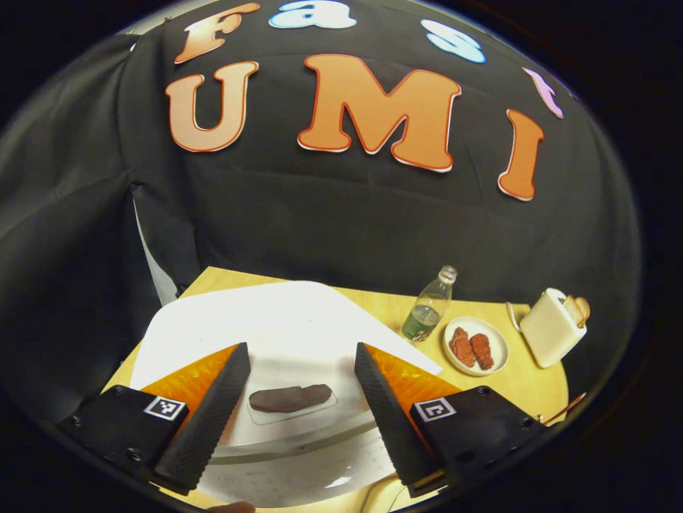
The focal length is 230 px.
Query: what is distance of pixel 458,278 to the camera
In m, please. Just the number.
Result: 0.575
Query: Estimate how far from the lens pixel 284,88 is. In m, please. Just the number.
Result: 0.357
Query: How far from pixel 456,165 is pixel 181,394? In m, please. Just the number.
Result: 0.586
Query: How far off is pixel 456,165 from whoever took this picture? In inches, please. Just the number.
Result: 17.0
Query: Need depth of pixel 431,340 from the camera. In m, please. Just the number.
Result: 0.438
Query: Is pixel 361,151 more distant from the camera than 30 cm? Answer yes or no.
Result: yes
